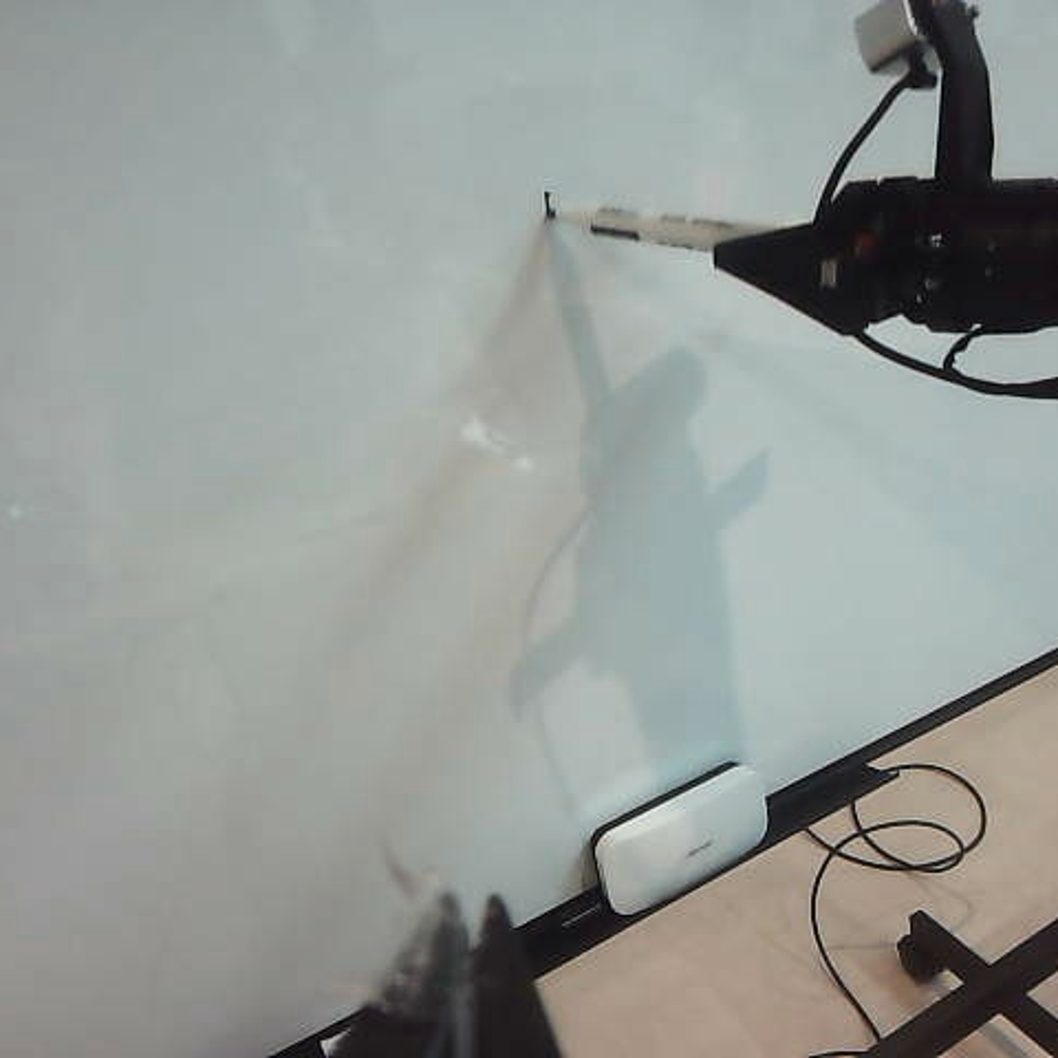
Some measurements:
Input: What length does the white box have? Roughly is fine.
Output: 132 mm or so.
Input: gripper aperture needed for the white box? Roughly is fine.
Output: I'd put it at 65 mm.
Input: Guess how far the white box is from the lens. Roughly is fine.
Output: The camera is 668 mm from the white box.
